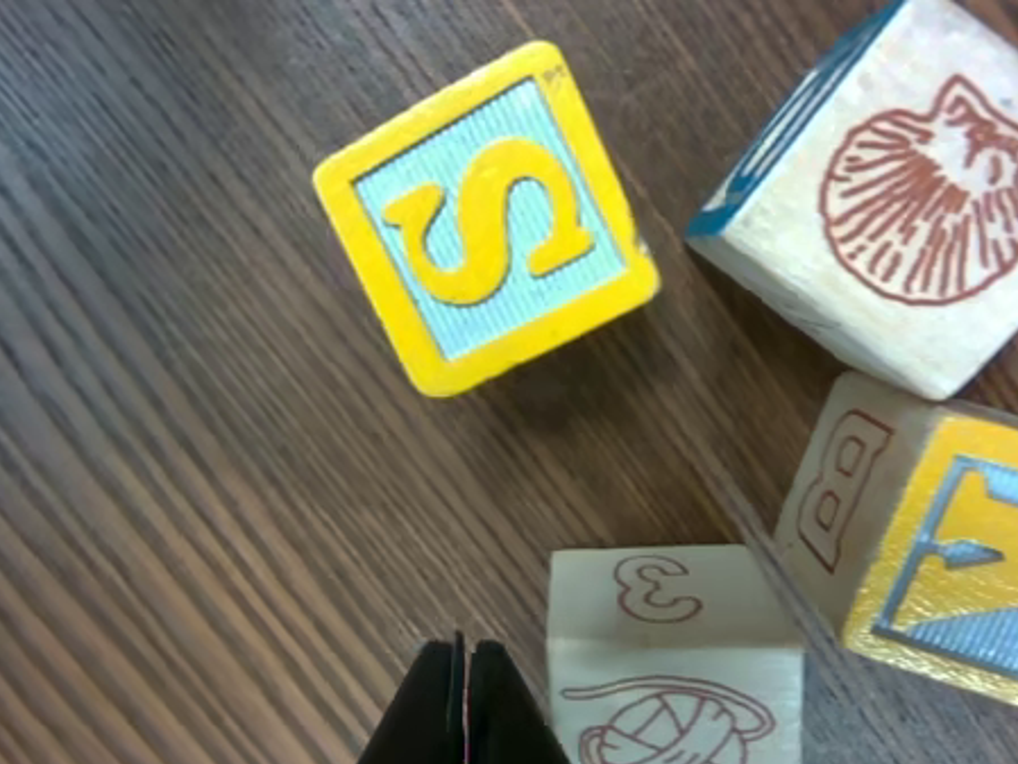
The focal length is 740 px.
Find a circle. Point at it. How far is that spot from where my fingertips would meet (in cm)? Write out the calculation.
Where the fingertips would meet: pixel (463, 675), depth ≈ 9.5 cm
Circle: pixel (672, 756), depth ≈ 9.0 cm
Forward = object depth − fingertip depth = 9.0 − 9.5 = -0.5 cm
Right of the fingertips ≈ 2.6 cm
Down from the fingertips ≈ 0.9 cm
Straight-line distance = √(forward² + right² + down²) = √((-0.5)² + 2.6² + 0.9²) = 2.8 cm
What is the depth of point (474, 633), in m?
0.124
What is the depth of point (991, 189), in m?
0.072
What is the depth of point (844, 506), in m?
0.091
